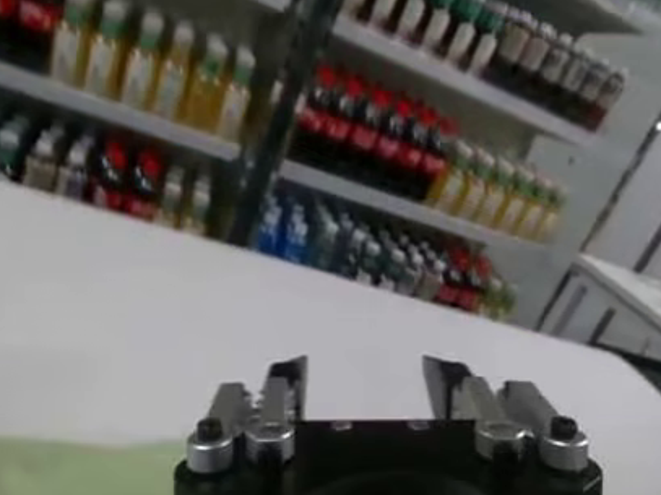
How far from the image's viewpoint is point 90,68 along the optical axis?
1152 mm

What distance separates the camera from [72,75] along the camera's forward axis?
1.15 metres

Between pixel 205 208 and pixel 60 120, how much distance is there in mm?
445

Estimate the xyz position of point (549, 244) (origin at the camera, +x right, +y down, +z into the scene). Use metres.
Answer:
(0.671, -0.010, 1.629)

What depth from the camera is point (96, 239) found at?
1.658 feet

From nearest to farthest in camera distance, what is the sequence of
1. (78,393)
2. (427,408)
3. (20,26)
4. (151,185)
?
(78,393) → (427,408) → (20,26) → (151,185)

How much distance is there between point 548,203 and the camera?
5.175 feet

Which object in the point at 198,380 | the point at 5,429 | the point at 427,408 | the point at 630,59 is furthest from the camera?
the point at 630,59

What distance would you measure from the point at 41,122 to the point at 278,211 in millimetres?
633

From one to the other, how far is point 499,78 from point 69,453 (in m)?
1.39

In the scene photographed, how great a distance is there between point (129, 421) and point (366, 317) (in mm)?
305

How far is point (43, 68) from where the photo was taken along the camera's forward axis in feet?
3.73

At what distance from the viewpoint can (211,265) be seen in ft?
1.81

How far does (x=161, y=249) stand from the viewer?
21.28 inches

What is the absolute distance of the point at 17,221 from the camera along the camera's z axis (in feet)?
1.56

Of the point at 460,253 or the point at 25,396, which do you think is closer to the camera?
the point at 25,396

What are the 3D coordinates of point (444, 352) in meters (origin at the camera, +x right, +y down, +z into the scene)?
(0.125, 0.116, 0.591)

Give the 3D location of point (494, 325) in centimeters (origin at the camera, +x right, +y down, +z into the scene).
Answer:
(22.1, 10.5, 72.1)

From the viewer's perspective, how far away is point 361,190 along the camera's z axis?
138.3 cm

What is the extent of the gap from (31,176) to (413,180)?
0.94 meters

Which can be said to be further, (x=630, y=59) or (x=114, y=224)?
(x=630, y=59)

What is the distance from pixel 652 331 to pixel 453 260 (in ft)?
1.83

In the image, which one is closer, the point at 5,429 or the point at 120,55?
the point at 5,429
